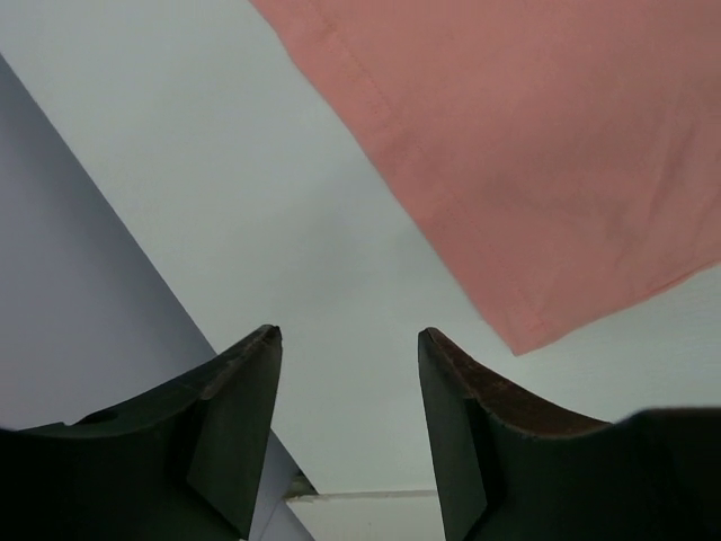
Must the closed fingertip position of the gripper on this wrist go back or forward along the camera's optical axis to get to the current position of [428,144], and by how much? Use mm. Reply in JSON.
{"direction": "forward", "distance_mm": 50}

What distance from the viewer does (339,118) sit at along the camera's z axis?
0.692 feet

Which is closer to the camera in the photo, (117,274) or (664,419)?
(664,419)

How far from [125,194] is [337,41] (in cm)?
18.8

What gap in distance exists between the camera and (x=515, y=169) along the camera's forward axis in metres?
0.188

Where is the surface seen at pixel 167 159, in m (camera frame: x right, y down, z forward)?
(-0.120, -0.072, 0.267)

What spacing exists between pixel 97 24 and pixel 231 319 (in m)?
0.193

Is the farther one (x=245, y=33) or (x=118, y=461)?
(x=245, y=33)

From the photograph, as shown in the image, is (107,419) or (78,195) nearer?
(107,419)

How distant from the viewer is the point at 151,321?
33.9 centimetres

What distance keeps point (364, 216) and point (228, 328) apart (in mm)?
151

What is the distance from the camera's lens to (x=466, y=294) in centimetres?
22.7

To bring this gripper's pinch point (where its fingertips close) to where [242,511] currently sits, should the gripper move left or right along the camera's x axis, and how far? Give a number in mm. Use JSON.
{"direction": "left", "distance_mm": 22}

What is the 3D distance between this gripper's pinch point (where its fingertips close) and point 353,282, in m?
0.106

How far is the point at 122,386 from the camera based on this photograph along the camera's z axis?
0.315 metres

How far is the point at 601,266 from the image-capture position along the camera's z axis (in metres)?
0.193

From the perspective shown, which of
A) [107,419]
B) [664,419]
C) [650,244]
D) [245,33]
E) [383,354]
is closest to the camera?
[664,419]

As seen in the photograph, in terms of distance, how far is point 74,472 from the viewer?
1.88 inches

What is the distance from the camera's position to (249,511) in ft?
0.348

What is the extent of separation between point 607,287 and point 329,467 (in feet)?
0.832

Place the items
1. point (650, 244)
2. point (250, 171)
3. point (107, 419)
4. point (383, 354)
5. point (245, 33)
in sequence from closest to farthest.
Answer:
point (107, 419)
point (650, 244)
point (245, 33)
point (250, 171)
point (383, 354)

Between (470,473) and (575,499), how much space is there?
0.090ft

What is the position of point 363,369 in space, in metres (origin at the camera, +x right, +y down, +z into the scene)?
(0.000, 0.059, 0.284)

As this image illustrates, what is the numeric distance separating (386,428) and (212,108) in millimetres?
228

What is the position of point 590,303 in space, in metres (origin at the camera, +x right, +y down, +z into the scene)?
(0.105, 0.012, 0.203)

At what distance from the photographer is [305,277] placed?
26.7cm

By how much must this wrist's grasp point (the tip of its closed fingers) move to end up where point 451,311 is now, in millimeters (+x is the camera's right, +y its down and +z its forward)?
(53, 2, 87)
